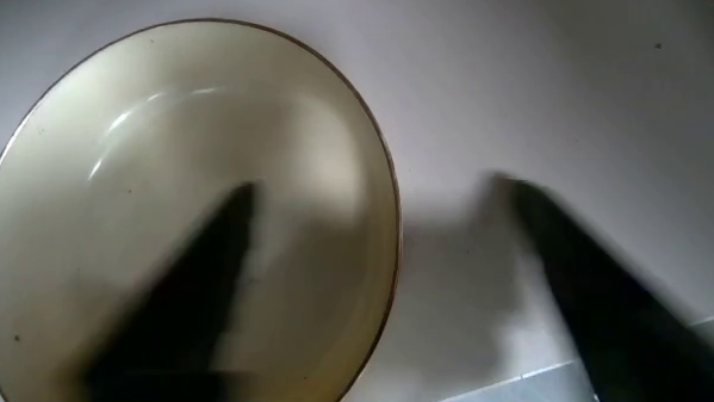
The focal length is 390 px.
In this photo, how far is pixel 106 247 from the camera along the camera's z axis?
0.569 ft

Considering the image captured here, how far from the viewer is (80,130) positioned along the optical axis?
0.584ft

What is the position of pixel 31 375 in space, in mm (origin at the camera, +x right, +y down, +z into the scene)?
(-120, 64, 143)

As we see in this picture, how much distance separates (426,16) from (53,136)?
0.175 meters

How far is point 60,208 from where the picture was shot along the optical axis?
17.7 cm

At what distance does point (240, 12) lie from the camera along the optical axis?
0.186 meters

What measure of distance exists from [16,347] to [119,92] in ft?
0.368

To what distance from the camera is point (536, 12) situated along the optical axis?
15.6 cm

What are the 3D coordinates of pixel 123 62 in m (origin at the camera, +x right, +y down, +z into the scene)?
(-0.102, -0.060, 0.169)

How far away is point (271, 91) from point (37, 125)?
4.28 inches

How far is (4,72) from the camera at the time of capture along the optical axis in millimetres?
210

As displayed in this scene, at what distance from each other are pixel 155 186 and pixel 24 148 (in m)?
0.062

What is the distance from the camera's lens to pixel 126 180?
0.582 feet

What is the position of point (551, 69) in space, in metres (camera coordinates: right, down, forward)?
(0.076, -0.051, 0.151)

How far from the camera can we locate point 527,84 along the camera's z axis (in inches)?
5.98

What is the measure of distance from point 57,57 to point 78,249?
10.7 centimetres

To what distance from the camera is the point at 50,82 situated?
203 mm

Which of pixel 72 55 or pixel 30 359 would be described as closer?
pixel 30 359

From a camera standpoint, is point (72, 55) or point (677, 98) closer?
point (677, 98)

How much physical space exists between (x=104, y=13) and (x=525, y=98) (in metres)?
0.213
